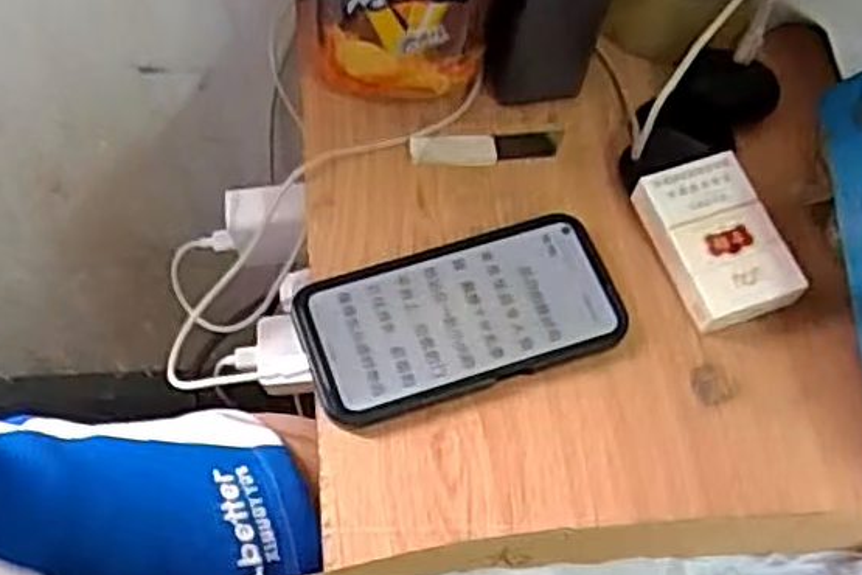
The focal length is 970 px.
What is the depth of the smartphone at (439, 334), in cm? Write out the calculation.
Edges: (308, 366), (611, 279)
Actual size across the view ≈ 16.5 cm
Size in pixels = √((611 − 308)² + (366 − 279)²) = 315 px
Distance from the camera = focal length × actual size / size in pixels = 970 × 16.5 / 315 = 50.8 cm
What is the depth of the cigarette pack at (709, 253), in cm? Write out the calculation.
Edges: (679, 163), (761, 317)
Actual size across the view ≈ 9.4 cm
Size in pixels = √((761 − 679)² + (317 − 163)²) = 174 px
Distance from the camera = focal length × actual size / size in pixels = 970 × 9.4 / 174 = 52.4 cm
